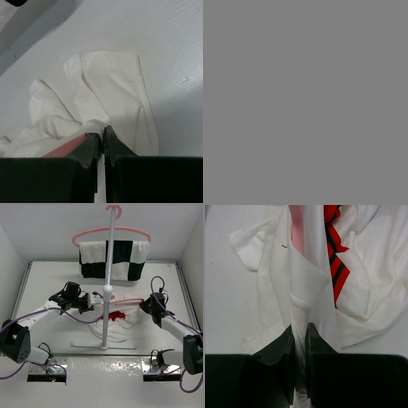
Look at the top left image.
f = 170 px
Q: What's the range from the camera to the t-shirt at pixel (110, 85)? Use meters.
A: approx. 0.241 m
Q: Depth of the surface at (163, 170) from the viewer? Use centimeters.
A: approx. 3.4 cm
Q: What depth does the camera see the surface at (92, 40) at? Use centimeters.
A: approx. 25.4 cm
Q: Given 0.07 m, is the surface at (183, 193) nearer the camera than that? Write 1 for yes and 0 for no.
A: 1
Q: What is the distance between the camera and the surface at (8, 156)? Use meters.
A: approx. 0.361 m
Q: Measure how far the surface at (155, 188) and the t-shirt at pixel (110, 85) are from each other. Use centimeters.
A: approx. 21.3 cm
